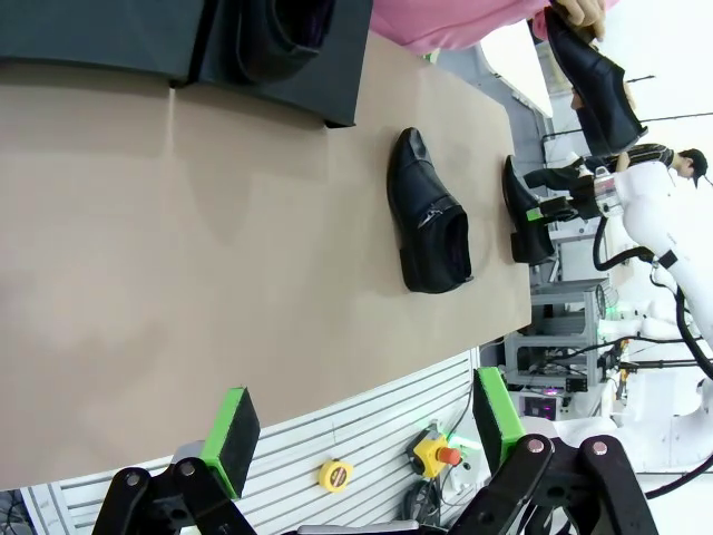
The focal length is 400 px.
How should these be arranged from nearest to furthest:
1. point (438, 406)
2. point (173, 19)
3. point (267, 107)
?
point (173, 19) → point (267, 107) → point (438, 406)

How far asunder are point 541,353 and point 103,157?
3108 mm

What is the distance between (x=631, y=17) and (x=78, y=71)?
4918 millimetres

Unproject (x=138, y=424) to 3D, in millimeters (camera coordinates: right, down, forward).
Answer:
(-218, 149, 342)

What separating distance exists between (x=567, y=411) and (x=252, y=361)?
112.18 inches

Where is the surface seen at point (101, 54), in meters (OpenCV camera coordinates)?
(-0.229, -0.195, 0.270)

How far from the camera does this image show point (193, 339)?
1.296ft

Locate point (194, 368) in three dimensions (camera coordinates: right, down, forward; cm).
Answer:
(-17.2, 9.9, 39.2)

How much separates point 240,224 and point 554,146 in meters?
4.341

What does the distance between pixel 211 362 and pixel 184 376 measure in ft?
0.111

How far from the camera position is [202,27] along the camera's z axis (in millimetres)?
339

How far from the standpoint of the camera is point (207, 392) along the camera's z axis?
1.315ft

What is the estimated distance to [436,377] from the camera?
3.016 feet

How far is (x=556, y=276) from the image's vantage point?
12.500 ft

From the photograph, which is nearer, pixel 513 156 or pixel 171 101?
pixel 171 101

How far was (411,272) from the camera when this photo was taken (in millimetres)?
628

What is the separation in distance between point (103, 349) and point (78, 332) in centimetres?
2.9

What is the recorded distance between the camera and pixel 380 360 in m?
0.592

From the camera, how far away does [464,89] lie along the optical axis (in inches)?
33.12

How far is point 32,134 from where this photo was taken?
0.909ft

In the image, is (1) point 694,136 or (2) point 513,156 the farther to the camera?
(1) point 694,136

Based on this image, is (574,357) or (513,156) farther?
(574,357)

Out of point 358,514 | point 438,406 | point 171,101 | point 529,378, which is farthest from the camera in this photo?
point 529,378
